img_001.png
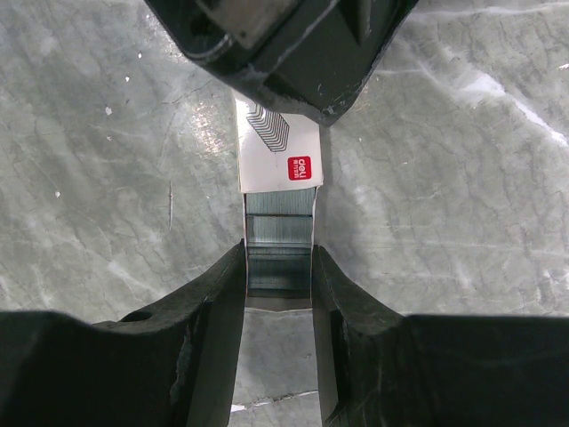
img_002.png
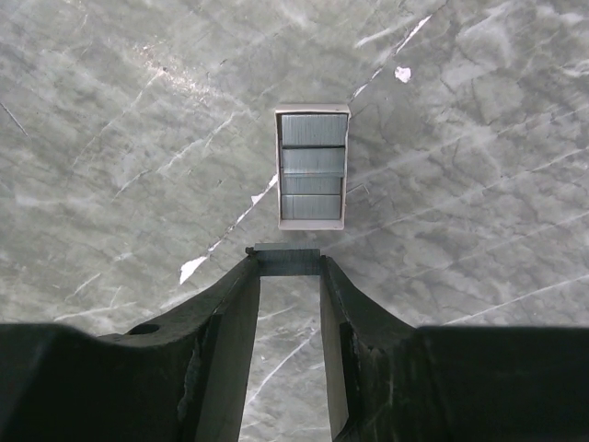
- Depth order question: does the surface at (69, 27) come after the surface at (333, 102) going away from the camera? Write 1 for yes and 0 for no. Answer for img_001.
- 1
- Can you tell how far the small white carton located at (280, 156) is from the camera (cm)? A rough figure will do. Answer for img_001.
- It's 13cm away.
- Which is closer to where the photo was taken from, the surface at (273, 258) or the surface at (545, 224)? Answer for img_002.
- The surface at (273, 258), by the look of it.
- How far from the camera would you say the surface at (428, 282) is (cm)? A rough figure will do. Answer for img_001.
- The camera is 15cm from the surface at (428, 282).
